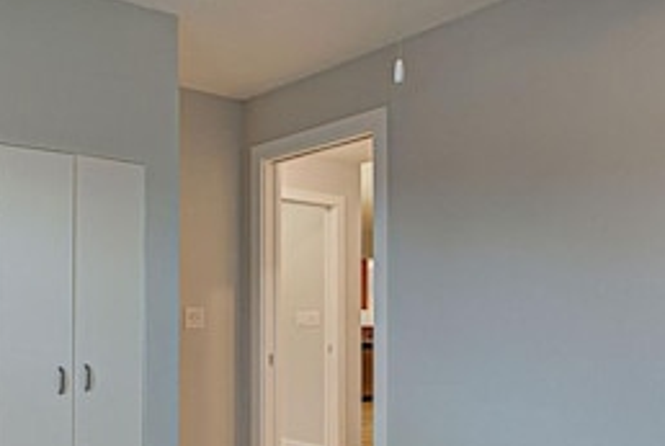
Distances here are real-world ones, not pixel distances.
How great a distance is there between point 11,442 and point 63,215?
3.00 ft

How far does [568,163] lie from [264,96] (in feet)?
6.40

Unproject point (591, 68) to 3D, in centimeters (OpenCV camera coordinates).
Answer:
(94, -55, 312)

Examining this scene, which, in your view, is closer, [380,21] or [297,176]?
[380,21]

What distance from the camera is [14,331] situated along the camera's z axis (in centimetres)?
257

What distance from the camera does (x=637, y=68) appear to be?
300 centimetres

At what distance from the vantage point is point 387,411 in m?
3.55

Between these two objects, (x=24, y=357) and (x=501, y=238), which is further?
(x=501, y=238)

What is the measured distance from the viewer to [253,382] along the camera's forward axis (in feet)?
13.9

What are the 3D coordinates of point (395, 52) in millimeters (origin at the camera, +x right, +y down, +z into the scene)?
(265, -794, 3806)

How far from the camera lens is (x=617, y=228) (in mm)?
2965

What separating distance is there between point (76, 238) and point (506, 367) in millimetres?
1878

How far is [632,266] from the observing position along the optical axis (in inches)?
114

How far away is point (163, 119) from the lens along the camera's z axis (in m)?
3.23

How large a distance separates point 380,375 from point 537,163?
1.20m

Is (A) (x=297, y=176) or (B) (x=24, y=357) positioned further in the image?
(A) (x=297, y=176)

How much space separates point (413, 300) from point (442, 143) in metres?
0.73

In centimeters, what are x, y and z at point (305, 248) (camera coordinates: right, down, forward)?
(-27, 25, 648)

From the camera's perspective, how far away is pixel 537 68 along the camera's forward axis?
3.28 metres

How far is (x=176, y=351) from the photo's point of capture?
3129 mm

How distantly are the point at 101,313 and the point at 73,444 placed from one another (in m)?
0.55

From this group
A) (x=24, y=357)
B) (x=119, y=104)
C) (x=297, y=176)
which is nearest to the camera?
(x=24, y=357)

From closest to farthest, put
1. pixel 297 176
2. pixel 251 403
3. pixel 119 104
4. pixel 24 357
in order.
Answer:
pixel 24 357 < pixel 119 104 < pixel 251 403 < pixel 297 176
